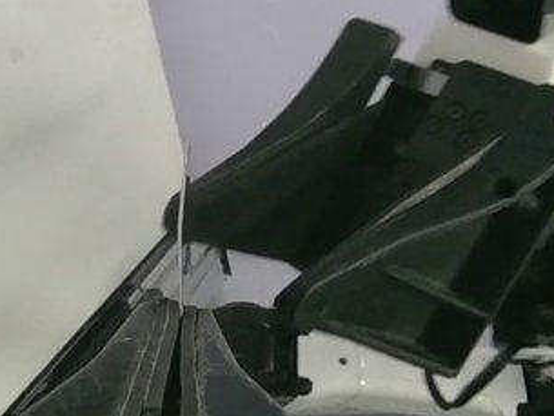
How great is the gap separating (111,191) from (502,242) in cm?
42.7

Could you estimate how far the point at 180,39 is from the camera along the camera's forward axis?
30.65 inches

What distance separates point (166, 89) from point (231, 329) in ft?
1.086

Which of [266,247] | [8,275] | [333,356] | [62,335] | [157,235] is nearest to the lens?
[266,247]

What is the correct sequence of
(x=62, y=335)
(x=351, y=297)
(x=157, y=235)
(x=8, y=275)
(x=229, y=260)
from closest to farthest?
(x=351, y=297)
(x=8, y=275)
(x=62, y=335)
(x=157, y=235)
(x=229, y=260)

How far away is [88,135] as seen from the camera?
57.6cm

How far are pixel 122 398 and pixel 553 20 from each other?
23.5cm

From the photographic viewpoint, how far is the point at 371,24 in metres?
0.287

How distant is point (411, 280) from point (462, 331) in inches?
1.11

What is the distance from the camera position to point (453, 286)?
233mm

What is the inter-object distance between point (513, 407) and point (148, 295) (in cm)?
32.1

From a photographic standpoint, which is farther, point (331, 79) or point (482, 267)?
point (331, 79)

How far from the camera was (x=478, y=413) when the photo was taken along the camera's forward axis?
56.7 centimetres

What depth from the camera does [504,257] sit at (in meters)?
0.236

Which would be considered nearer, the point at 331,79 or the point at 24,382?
the point at 331,79

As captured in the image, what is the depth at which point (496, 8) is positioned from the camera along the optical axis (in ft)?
0.892

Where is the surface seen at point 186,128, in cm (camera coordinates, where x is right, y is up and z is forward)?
(-10.5, 9.1, 81.3)

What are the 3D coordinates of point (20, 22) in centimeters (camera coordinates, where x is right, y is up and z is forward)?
(-18.4, 13.3, 49.7)

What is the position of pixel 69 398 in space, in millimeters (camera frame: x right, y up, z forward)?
(-27, -25, 88)

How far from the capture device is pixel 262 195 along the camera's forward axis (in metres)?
0.250

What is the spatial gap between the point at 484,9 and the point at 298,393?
12.80 inches

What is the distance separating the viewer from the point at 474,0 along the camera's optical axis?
275 mm

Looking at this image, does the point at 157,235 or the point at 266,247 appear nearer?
the point at 266,247
